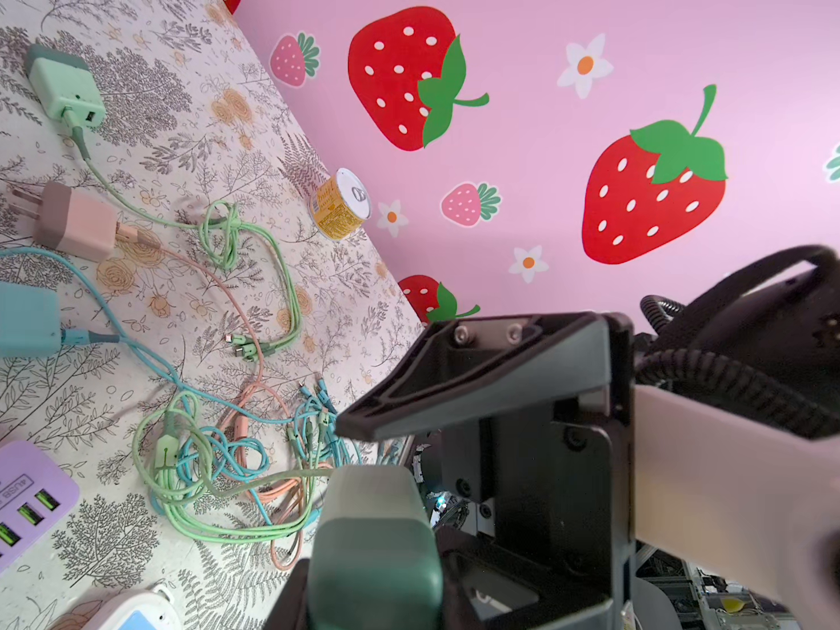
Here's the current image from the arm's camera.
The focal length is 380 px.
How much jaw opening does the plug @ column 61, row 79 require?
Roughly 4.7 cm
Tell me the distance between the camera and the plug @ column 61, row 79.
Roughly 31.3 cm
